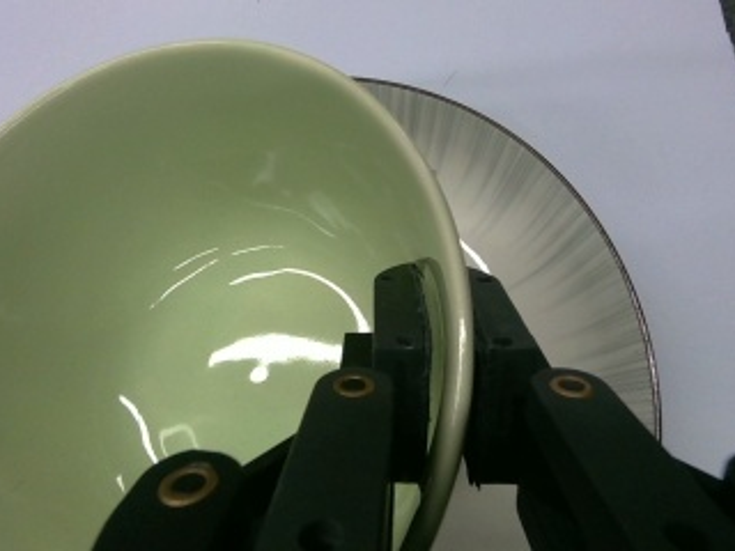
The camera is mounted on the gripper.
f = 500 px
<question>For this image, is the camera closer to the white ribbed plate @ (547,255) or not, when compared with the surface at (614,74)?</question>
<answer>yes</answer>
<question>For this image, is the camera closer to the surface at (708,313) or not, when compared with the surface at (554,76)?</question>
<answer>yes</answer>
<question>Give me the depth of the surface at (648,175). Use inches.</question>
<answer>approximately 5.8 in</answer>
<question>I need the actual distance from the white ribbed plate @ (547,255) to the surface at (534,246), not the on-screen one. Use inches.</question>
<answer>approximately 0.2 in</answer>
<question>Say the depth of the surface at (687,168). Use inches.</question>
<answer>approximately 5.7 in</answer>
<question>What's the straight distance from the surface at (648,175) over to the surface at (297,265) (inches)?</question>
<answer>approximately 4.3 in</answer>
